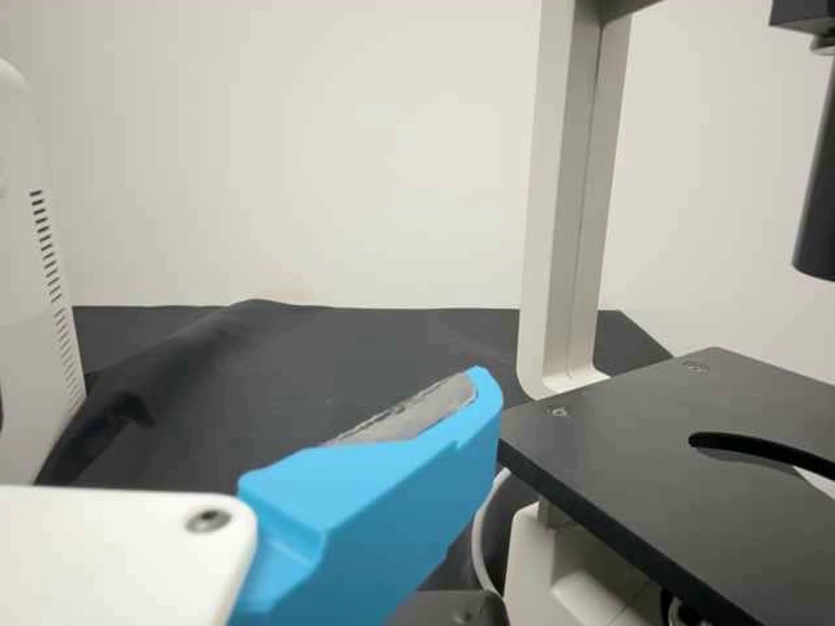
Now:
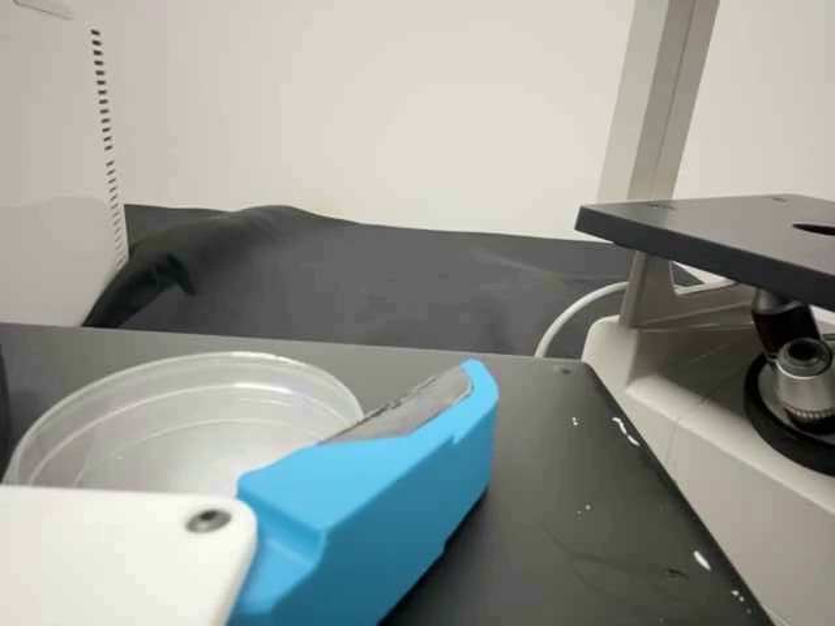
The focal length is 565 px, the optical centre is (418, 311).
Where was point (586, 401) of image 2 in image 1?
out of view
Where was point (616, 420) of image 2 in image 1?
out of view
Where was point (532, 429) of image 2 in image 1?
out of view
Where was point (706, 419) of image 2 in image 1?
out of view
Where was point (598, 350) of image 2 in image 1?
[519, 550]
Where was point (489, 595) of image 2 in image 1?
out of view
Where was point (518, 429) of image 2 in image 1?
out of view
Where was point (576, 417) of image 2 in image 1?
out of view
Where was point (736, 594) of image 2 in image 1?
out of view
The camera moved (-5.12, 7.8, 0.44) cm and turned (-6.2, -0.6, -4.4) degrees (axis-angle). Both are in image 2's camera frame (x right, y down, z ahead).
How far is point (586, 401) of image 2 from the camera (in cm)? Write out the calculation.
In image 1: out of view, so can't triangulate
Depth ≈ 22.4 cm
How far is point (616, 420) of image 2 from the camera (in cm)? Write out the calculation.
In image 1: out of view, so can't triangulate
Depth ≈ 21.3 cm
